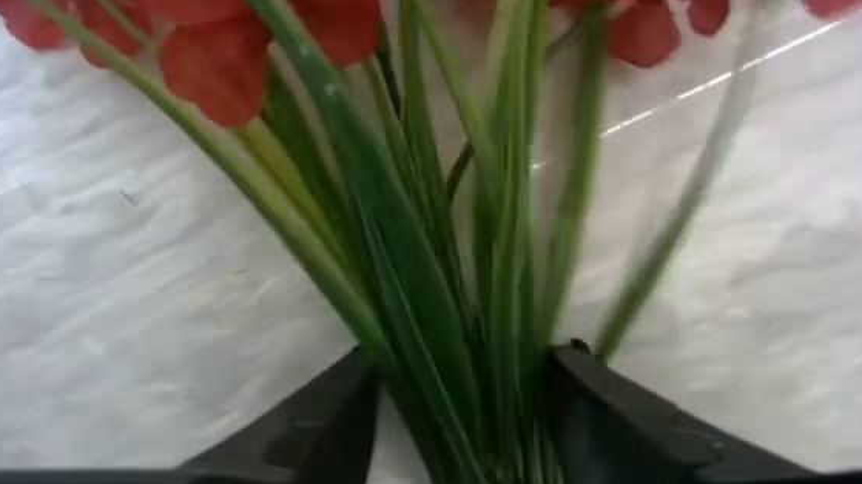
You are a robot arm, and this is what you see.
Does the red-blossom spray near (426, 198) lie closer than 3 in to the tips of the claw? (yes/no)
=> Yes.
